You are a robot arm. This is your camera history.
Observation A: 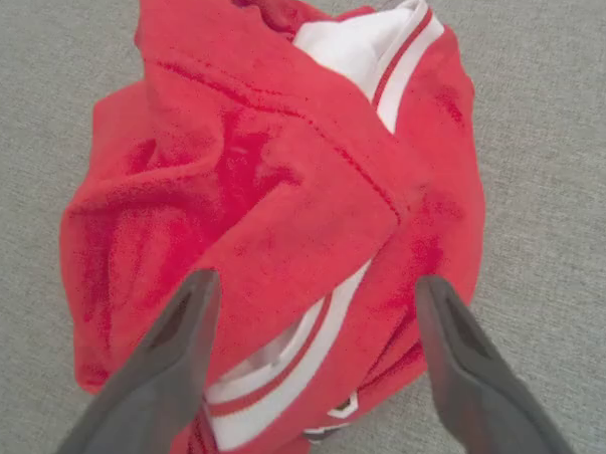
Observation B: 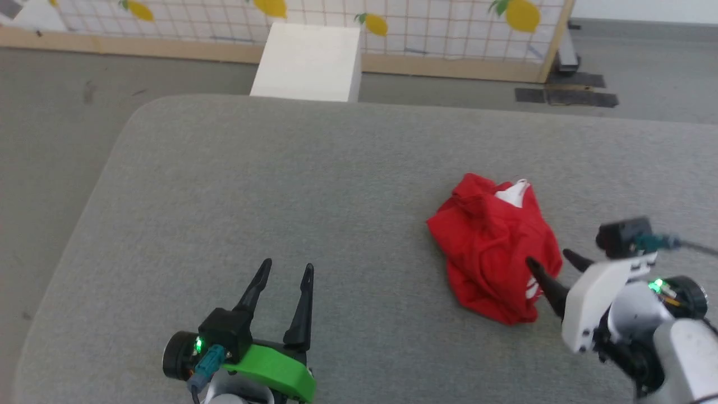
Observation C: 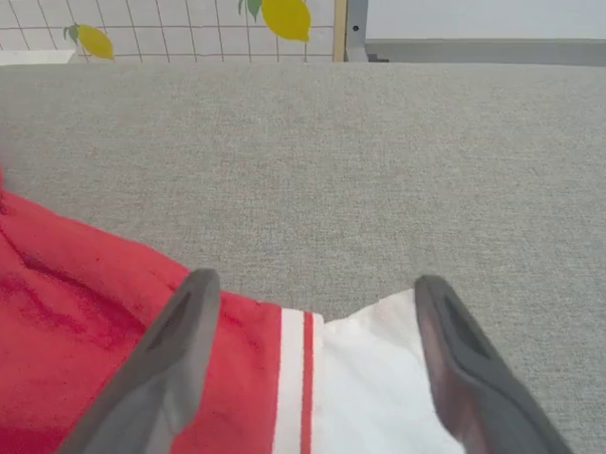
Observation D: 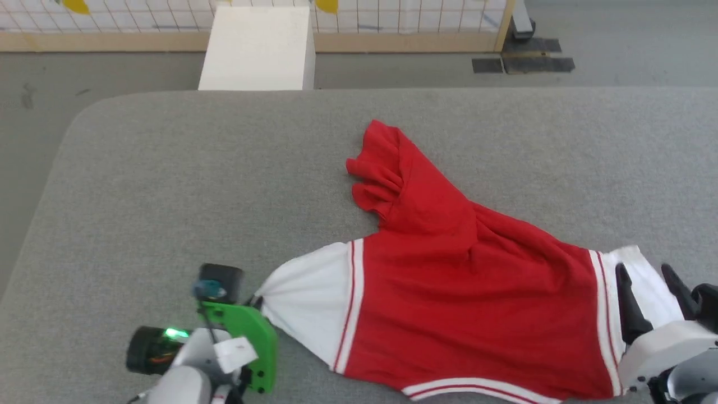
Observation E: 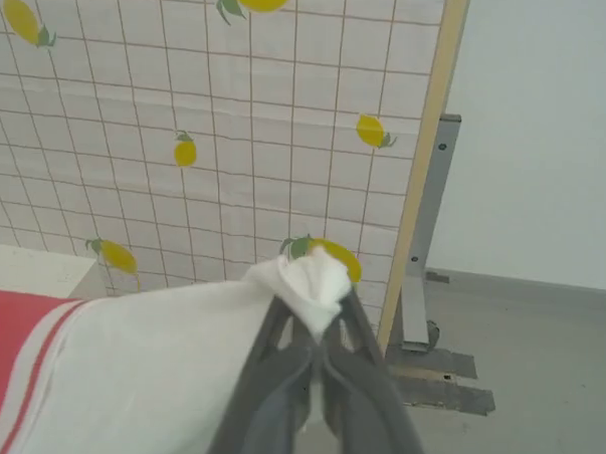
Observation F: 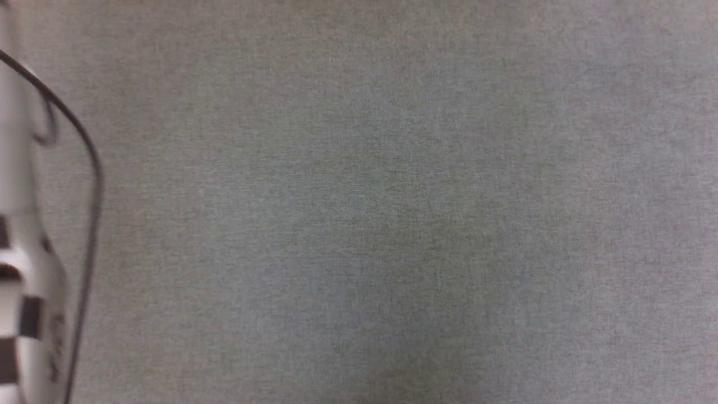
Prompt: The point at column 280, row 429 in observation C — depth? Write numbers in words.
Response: Seventeen centimetres.

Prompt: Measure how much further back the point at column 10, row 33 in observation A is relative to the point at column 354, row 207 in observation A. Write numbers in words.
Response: Sixteen centimetres.

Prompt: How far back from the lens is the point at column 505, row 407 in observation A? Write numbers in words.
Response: Seven centimetres.

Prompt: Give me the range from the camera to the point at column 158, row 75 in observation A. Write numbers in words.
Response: Thirteen centimetres.

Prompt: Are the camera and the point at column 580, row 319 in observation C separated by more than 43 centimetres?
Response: No.

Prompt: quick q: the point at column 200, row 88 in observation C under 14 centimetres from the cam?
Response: No.

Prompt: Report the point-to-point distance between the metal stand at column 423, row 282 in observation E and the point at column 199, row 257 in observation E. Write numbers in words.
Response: Forty-one centimetres.

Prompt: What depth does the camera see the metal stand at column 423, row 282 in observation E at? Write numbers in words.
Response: Eighty-nine centimetres.

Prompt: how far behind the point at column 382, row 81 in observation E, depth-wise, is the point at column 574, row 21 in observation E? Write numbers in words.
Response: Ten centimetres.

